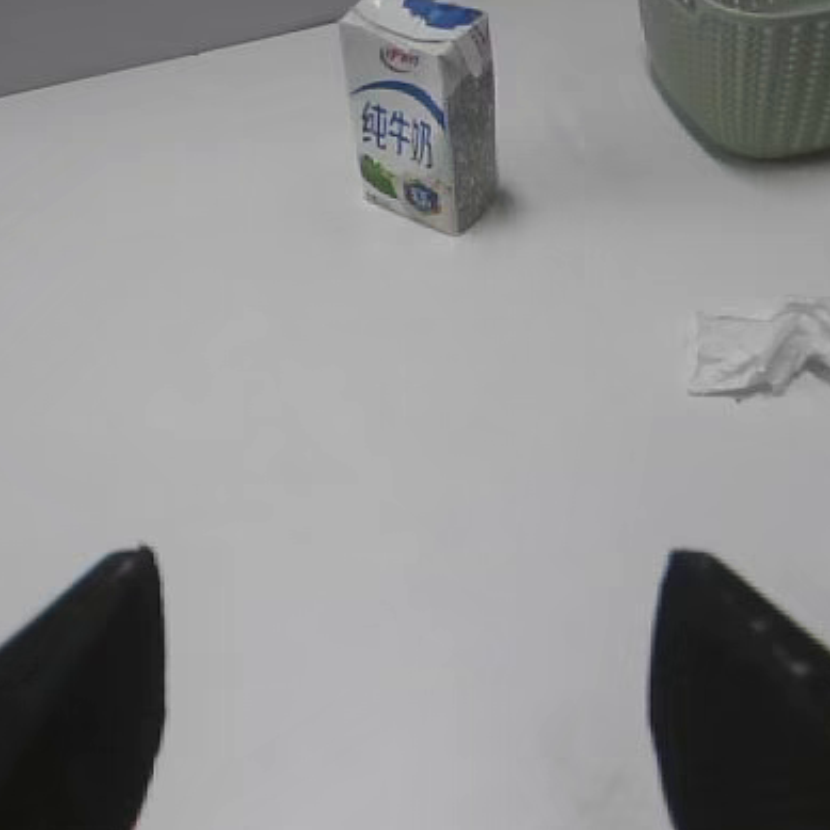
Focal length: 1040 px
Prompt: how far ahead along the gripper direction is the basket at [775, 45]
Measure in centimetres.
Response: 40.7 cm

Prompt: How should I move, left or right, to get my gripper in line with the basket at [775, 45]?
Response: Right

